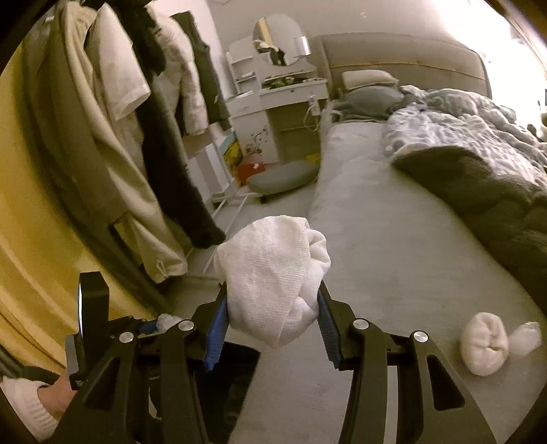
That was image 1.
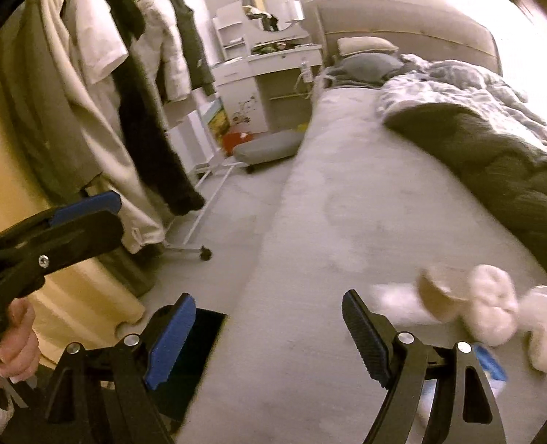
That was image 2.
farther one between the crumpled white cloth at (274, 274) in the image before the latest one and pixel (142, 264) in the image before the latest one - pixel (142, 264) in the image before the latest one
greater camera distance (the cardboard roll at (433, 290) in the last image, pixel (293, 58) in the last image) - pixel (293, 58) in the last image
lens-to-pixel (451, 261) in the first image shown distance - 21 cm
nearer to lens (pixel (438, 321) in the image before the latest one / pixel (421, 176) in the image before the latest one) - pixel (438, 321) in the image before the latest one
